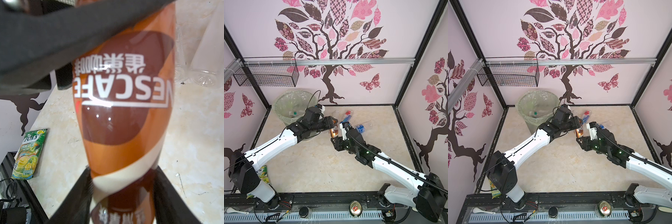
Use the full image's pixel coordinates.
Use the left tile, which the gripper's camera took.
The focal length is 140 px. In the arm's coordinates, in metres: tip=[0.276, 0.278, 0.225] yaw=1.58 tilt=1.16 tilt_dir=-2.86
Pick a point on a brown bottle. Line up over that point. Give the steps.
Brown bottle: at (122, 95)
Where the gripper would land: (119, 173)
Gap right in the image ≈ 0.031 m
Gap up in the image ≈ 0.020 m
Image right, in the arm's axes = (cos(yaw), sin(yaw)) = (cos(1.58), sin(1.58)) = (-0.009, 1.000)
Image up, in the arm's axes = (-sin(yaw), cos(yaw)) = (-1.000, -0.009)
Move = gap right × image right + gap up × image up = 0.031 × (-0.009, 1.000) + 0.020 × (-1.000, -0.009) = (-0.020, 0.031) m
Goal = tip + move = (0.276, 0.278) + (-0.020, 0.031) = (0.256, 0.309) m
Distance to move = √((-0.020)² + 0.031²) = 0.037 m
Lined up already (within 0.02 m)? 0.037 ≥ 0.02, so no
